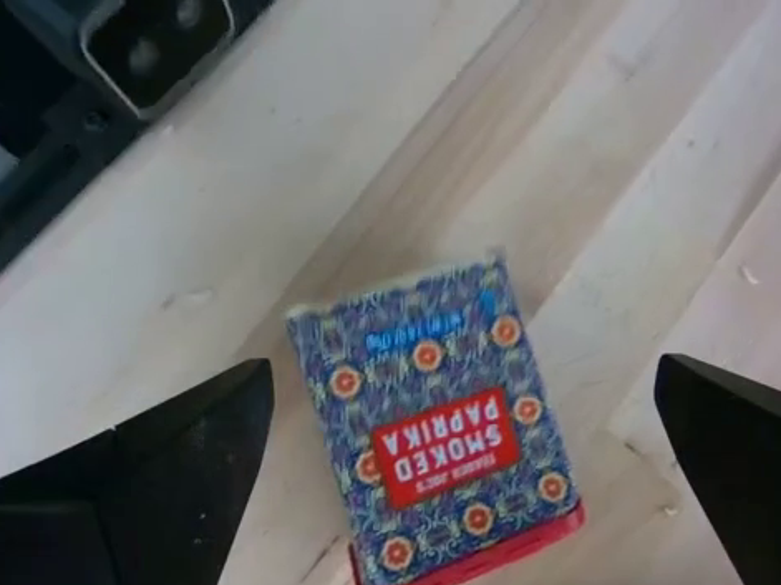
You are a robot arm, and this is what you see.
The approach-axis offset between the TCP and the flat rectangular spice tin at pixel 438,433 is 3cm.
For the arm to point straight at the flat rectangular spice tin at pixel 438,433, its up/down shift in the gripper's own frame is 3cm down.
